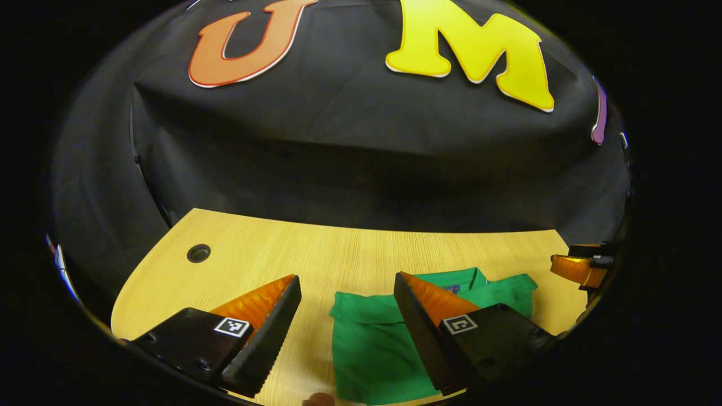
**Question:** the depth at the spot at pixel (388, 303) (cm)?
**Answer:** 20.5 cm

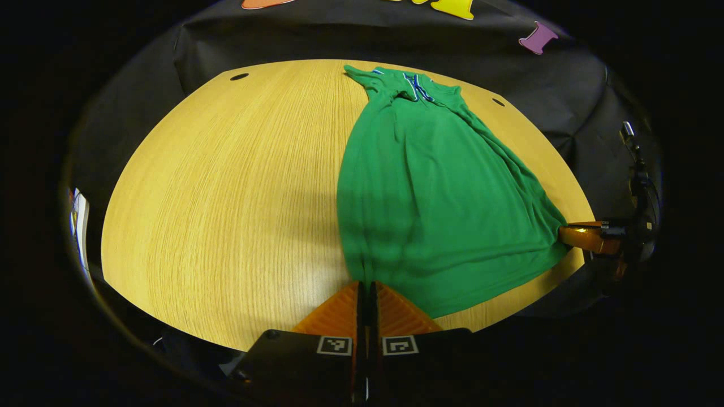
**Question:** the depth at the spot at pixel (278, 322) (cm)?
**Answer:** 10.8 cm

